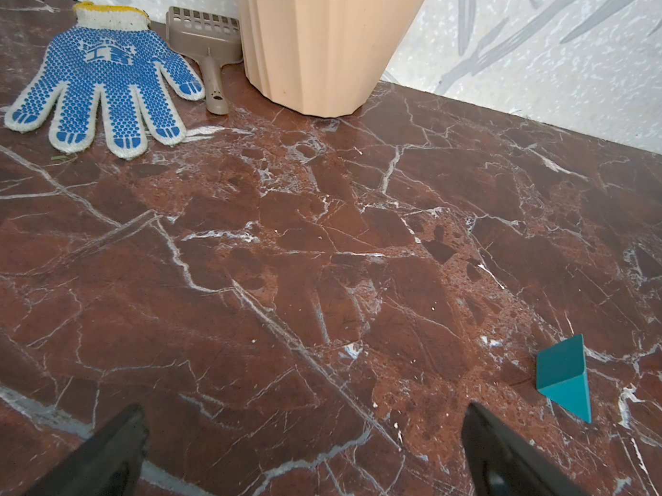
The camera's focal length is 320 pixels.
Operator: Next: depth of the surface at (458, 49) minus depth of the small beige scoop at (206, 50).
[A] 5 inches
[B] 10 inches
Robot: A
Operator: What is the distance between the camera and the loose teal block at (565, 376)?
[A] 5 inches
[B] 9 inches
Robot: B
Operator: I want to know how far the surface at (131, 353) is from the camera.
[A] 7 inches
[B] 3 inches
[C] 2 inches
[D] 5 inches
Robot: A
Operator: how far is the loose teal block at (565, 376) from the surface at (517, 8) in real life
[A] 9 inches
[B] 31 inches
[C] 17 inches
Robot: C
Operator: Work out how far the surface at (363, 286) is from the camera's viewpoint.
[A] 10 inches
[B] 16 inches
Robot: A
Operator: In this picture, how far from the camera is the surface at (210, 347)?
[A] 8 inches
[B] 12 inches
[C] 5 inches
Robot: A
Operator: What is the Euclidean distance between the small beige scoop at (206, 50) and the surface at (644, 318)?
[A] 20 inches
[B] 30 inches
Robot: A
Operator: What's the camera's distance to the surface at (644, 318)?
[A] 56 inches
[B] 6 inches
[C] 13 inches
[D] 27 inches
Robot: C
